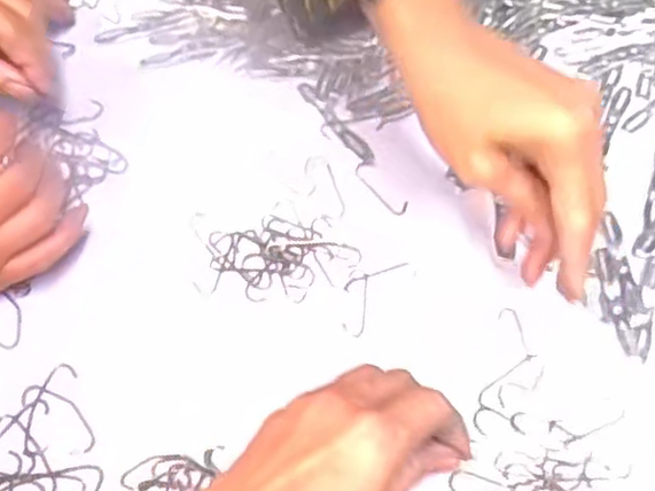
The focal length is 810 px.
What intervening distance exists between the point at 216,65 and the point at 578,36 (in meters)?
0.236

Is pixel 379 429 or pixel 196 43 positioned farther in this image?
pixel 196 43

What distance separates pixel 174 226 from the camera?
1.515 feet

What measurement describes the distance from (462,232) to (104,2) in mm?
287

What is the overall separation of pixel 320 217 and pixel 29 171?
0.531 feet

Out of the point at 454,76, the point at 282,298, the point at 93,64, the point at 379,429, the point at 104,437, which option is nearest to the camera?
the point at 379,429

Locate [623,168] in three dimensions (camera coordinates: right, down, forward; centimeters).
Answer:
(17.7, -4.6, 48.9)

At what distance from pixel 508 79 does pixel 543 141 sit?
31mm

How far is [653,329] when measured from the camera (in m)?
0.437

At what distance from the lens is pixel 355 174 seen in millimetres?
483

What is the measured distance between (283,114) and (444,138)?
0.164m

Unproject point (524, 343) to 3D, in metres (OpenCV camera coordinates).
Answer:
(0.106, 0.053, 0.435)

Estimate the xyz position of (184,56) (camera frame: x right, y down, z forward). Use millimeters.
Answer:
(-93, -122, 521)

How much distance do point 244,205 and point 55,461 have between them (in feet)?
0.570

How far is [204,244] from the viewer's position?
17.99 inches

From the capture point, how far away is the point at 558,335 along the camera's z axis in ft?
1.431

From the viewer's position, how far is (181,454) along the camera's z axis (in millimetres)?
399

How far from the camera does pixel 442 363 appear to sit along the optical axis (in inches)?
16.86

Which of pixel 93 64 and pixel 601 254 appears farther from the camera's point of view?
pixel 93 64

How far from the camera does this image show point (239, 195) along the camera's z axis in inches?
18.66

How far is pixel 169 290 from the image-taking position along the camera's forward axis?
44.5 centimetres

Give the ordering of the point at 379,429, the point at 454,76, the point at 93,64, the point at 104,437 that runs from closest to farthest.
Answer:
the point at 379,429 → the point at 454,76 → the point at 104,437 → the point at 93,64

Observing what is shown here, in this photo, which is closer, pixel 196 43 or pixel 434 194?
pixel 434 194
